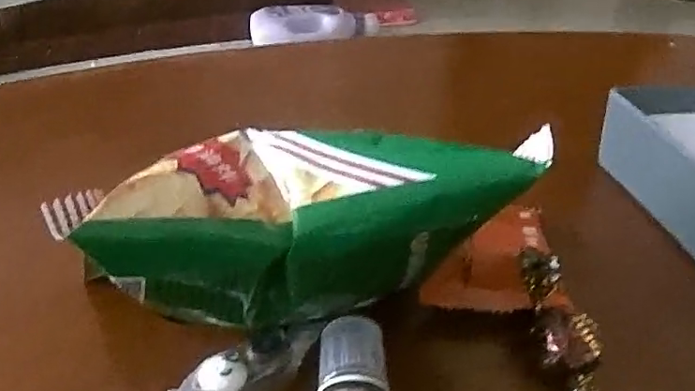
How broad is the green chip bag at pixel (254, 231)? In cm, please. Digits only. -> 5.7
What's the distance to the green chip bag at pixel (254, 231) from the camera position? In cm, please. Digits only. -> 18.3
